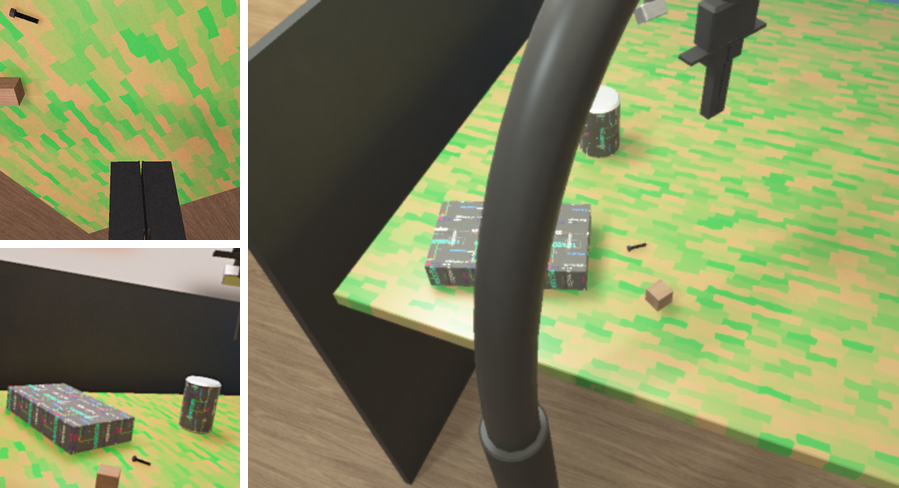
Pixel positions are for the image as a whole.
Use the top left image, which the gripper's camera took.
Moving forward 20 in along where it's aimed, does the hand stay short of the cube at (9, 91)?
No
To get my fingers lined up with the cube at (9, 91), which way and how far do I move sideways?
Left 6.0 in
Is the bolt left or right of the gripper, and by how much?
Left 4.8 in
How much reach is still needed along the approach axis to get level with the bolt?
8.2 in
